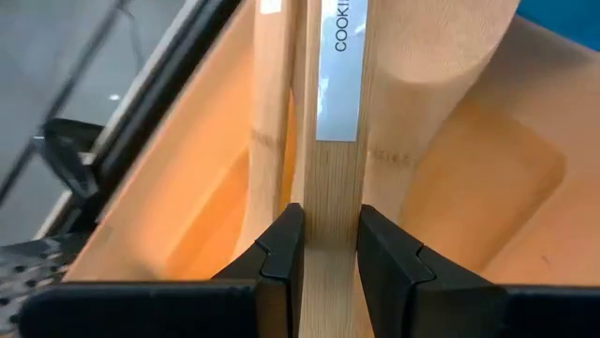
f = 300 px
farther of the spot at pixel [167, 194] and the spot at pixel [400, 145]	spot at pixel [167, 194]
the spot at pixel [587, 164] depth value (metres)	0.159
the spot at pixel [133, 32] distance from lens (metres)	1.407
